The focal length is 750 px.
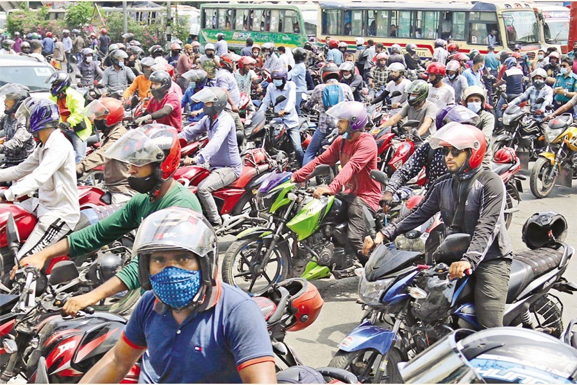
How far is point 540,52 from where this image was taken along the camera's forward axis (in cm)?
2230

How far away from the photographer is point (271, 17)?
3186 cm

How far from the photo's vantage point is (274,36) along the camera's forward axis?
105 ft

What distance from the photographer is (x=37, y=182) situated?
234 inches

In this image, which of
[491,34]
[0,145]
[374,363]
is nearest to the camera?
[374,363]

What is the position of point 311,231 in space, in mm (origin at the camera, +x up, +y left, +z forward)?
(-349, -201, 6625)

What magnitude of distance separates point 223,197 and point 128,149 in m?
3.38

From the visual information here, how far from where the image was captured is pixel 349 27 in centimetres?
3061

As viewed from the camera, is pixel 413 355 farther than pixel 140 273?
Yes

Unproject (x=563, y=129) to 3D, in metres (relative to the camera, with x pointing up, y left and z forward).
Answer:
(0.95, -4.15, 11.30)

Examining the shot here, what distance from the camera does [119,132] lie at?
824 cm

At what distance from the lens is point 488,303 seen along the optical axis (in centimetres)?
459

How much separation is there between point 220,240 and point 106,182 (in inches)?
82.0

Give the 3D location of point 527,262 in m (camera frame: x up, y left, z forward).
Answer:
(-0.46, -1.58, 4.96)

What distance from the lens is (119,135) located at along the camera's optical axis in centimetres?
820

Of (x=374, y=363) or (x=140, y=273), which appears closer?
(x=140, y=273)

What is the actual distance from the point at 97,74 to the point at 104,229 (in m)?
17.1

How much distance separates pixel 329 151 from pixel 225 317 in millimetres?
4594

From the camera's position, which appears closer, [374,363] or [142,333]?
[142,333]

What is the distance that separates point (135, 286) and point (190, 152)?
19.3ft

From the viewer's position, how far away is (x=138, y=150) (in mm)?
4707

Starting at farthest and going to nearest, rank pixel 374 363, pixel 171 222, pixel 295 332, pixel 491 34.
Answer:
pixel 491 34, pixel 295 332, pixel 374 363, pixel 171 222

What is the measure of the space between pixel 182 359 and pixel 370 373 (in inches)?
74.7
